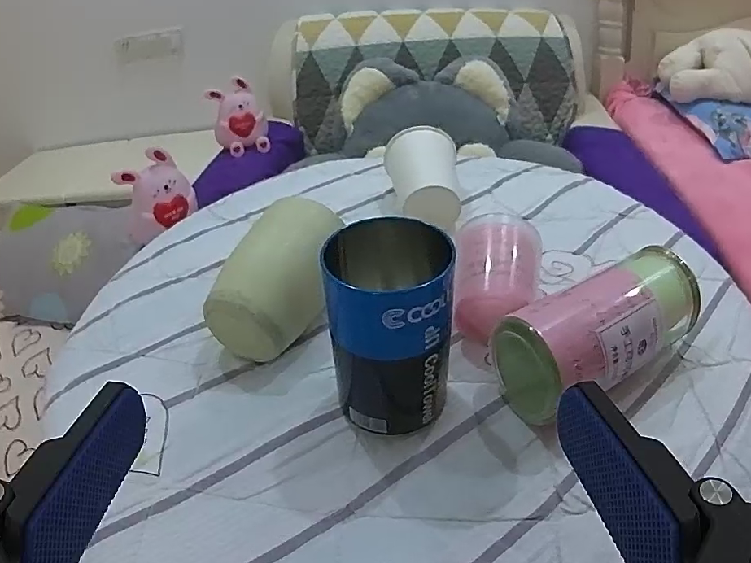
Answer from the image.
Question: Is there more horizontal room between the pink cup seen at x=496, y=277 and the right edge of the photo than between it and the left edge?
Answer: no

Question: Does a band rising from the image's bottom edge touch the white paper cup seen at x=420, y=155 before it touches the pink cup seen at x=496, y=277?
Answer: no

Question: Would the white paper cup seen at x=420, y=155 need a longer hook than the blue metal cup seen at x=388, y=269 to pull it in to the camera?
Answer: yes

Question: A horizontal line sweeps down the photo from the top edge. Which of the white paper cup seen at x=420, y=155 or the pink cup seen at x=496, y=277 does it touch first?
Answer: the white paper cup

